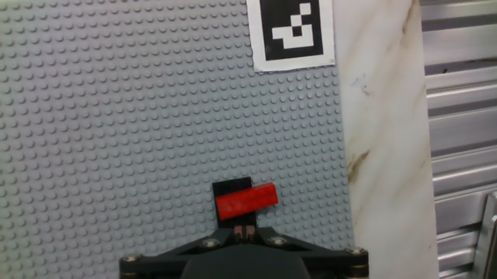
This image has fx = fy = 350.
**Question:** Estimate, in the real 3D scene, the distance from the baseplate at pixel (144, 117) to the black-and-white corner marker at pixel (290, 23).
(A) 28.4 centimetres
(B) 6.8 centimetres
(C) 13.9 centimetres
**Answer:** C

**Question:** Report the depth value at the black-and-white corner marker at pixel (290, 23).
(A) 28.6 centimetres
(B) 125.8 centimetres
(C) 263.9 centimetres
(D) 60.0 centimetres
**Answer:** A

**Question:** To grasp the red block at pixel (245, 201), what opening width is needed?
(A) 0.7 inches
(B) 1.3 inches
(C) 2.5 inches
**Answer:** A

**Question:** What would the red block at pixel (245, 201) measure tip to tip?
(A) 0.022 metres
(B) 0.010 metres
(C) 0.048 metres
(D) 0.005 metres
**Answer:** C

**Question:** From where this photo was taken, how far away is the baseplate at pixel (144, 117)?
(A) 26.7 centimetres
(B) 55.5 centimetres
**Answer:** A

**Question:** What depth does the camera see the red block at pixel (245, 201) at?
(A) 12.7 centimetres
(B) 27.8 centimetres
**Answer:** B

